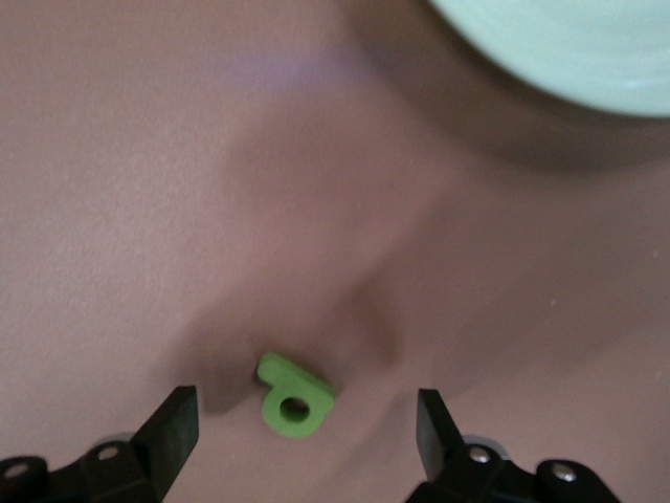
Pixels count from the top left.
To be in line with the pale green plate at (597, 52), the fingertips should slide 9 cm to the right.
